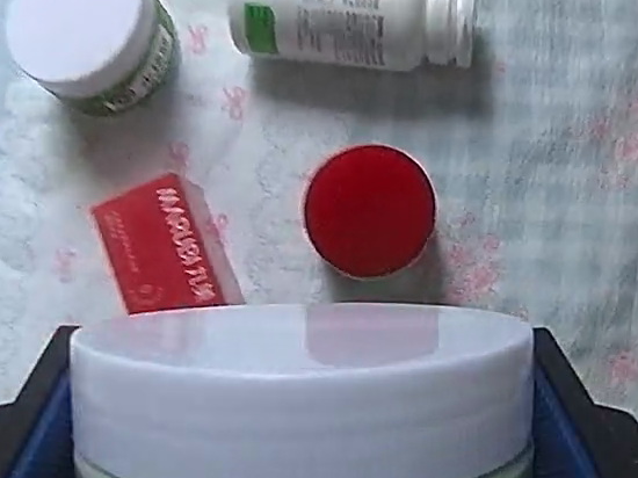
The red lid measures 0.051 metres across.
A straight line from the red lid at (370, 210) to the white-lidded jar at (87, 28) would be 0.144 metres long.
